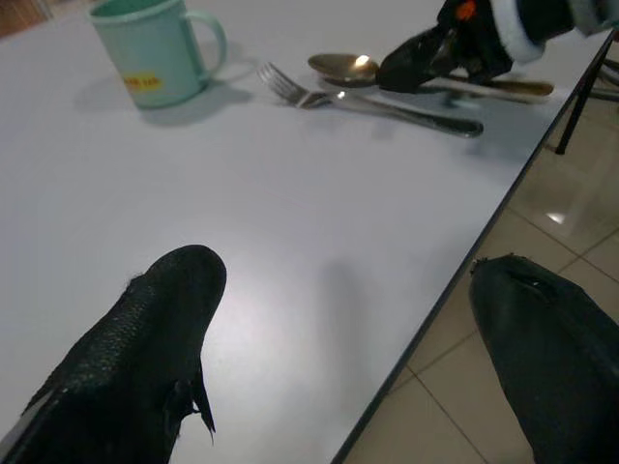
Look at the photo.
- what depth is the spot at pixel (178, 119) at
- The depth is 354 mm.
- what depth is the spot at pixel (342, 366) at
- The depth is 197 mm.
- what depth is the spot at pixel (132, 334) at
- The depth is 63 mm.
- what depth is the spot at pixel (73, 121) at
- The depth is 374 mm.
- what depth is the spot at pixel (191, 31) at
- The depth is 335 mm.
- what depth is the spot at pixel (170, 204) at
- The depth is 285 mm.
